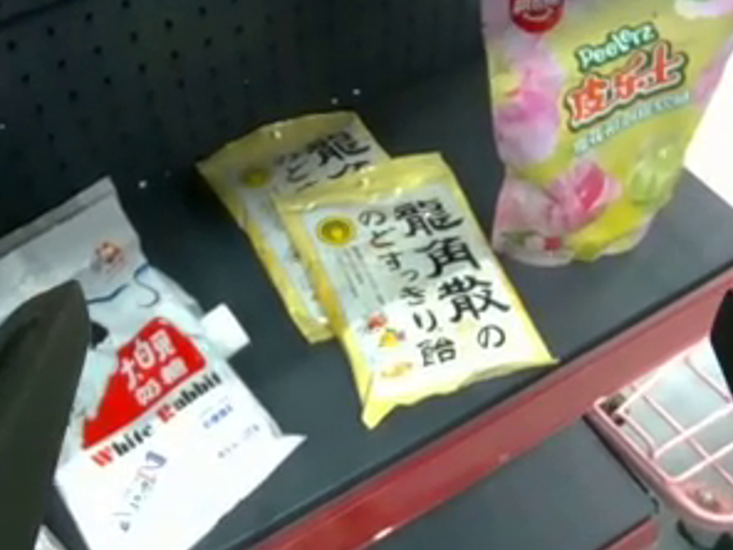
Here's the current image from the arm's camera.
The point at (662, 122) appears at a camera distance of 0.534 meters.
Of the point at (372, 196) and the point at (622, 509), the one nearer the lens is the point at (372, 196).
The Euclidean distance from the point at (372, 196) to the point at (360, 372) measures 0.140 meters.
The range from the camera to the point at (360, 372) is 0.503 meters.
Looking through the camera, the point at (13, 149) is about 0.528 meters away.
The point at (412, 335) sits 0.512 meters from the camera.
